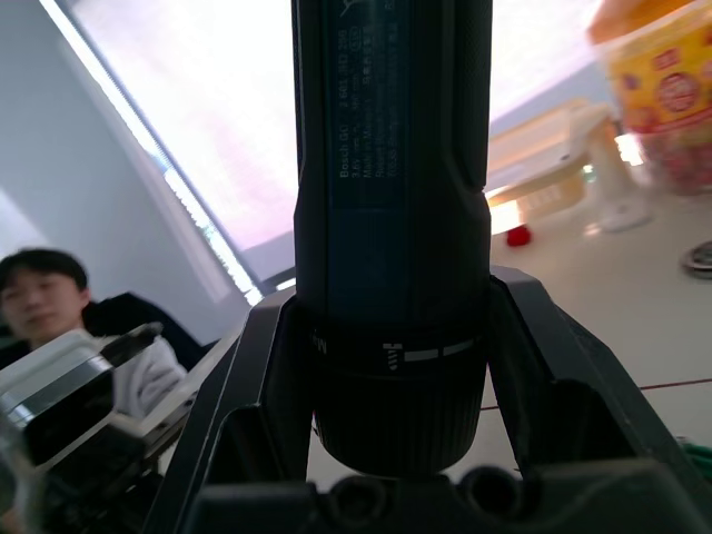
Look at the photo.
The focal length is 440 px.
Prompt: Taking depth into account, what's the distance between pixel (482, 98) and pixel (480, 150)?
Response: About 0.8 cm.

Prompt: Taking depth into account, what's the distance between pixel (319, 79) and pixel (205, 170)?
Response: About 110.0 cm.

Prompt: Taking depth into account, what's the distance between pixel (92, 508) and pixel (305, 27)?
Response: About 23.3 cm.

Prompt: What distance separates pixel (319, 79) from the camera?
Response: It's 6.7 cm away.

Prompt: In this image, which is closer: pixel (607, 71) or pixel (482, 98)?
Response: I'd say pixel (482, 98).

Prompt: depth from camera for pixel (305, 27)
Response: Its depth is about 6.7 cm.

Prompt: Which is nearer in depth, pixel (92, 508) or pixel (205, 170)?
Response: pixel (92, 508)

